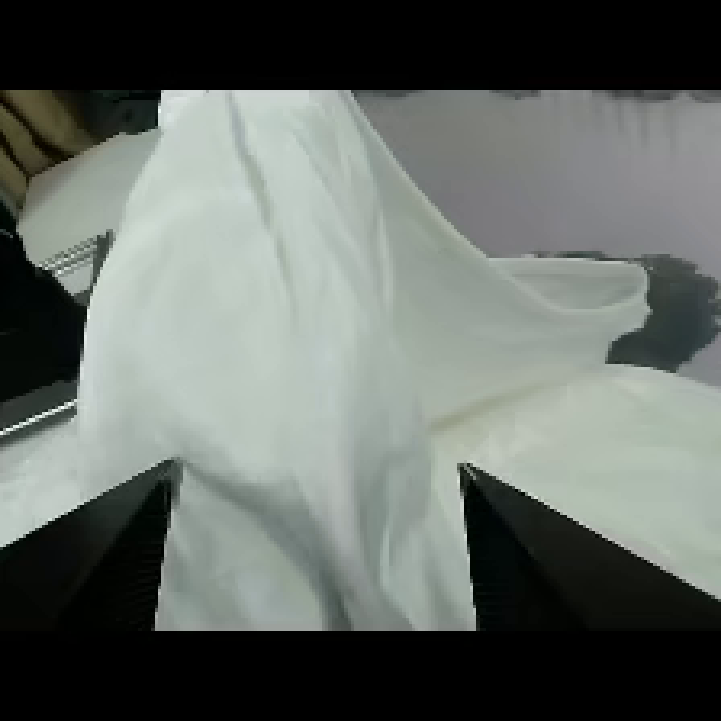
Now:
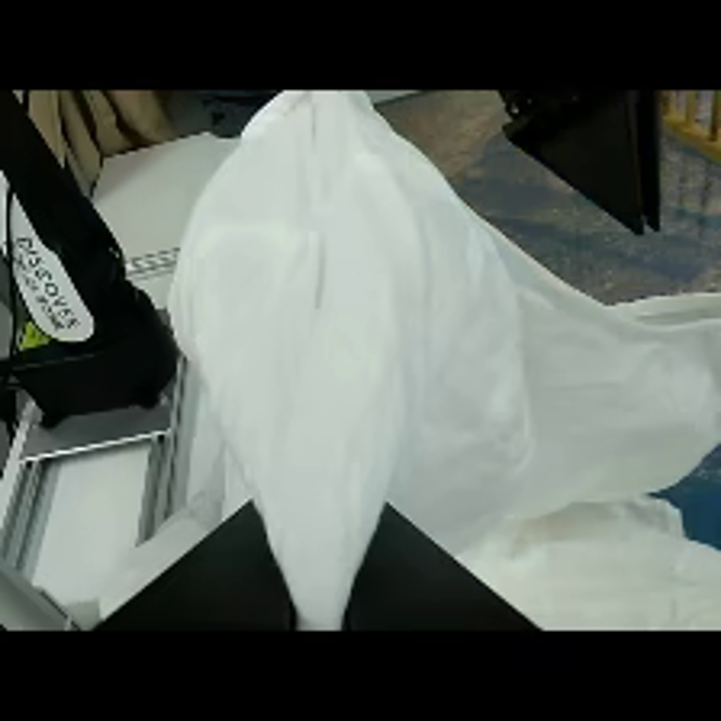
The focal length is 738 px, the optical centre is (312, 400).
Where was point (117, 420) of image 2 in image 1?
[42, 397]
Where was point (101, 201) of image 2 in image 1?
[28, 215]
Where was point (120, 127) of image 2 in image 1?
[38, 144]
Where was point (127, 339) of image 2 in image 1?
[32, 314]
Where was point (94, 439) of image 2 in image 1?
[17, 419]
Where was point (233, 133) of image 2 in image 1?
[146, 126]
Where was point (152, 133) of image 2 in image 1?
[71, 144]
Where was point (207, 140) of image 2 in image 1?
[126, 138]
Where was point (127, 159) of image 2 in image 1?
[51, 173]
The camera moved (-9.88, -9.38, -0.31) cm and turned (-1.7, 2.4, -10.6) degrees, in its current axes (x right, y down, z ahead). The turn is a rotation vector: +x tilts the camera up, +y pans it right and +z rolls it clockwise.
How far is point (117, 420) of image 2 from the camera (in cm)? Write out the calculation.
Match in image 1: (42, 397)
Lens distortion: small
With the camera's turn undone = (42, 397) rotated by (1.7, -2.4, 10.6) degrees = (13, 322)
Disparity in x = 13 - 117 = -104 px
Pixels from centre = 13 - 312 = -299 px
Depth = (focal length · move right - pixels from centre · move ahead) / disparity = (738 · (-9.88) - (-299) · (-0.31)) / (-104) = (-7291.44 - 92.69) / (-104) = -7384.13 / (-104) = 71.0 cm
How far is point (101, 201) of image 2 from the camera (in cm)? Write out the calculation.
Match in image 1: (28, 215)
Lens distortion: small
With the camera's turn undone = (28, 215) rotated by (1.7, -2.4, 10.6) degrees = (32, 135)
Disparity in x = 32 - 101 = -69 px
Pixels from centre = 32 - 312 = -280 px
Depth = (focal length · move right - pixels from centre · move ahead) / disparity = (738 · (-9.88) - (-280) · (-0.31)) / (-69) = (-7291.44 - 86.8) / (-69) = -7378.24 / (-69) = 106.9 cm
